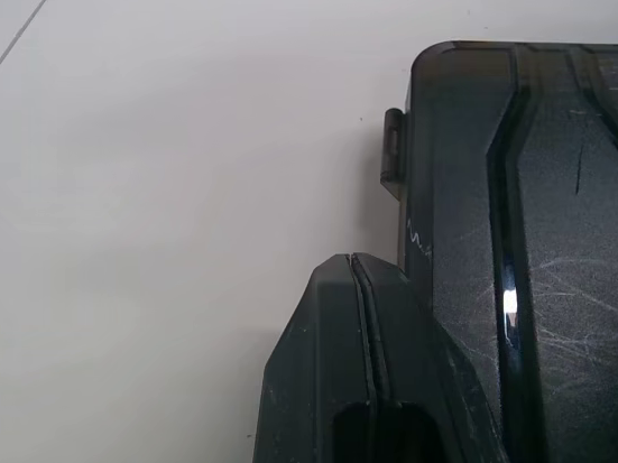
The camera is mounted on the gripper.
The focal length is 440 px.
What's the range from the camera to the lid at pixel 555,278? 9.1 centimetres
Give me the direct distance from the latch at pixel 393,150 to the lid at pixel 555,278. 5.1 centimetres
Which would the camera see as farther away: pixel 565,228 or the latch at pixel 393,150? the latch at pixel 393,150
